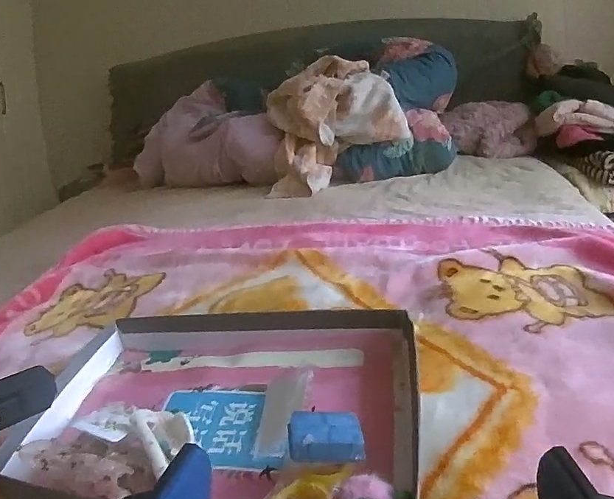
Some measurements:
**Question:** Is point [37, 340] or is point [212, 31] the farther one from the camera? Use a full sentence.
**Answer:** Between point [212, 31] and point [37, 340], the one that lies farther from the camera is point [212, 31].

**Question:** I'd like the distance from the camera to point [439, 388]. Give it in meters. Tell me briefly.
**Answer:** The camera sees point [439, 388] at a depth of 0.33 metres.

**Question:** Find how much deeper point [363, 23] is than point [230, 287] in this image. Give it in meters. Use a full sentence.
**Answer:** The depth offset of point [363, 23] relative to point [230, 287] is 1.38 metres.

